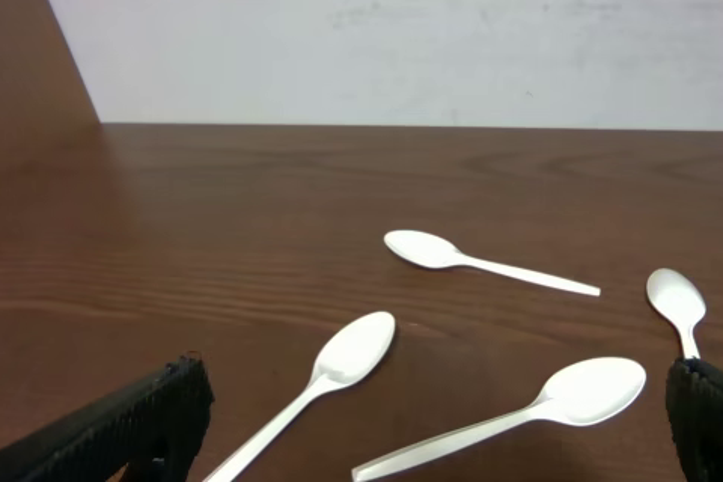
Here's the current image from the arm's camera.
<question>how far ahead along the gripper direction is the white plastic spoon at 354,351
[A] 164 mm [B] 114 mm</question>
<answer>A</answer>
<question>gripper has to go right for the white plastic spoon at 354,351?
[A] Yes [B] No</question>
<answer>B</answer>
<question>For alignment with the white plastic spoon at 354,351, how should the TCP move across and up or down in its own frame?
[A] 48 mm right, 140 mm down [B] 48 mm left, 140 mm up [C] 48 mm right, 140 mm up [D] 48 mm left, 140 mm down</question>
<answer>D</answer>
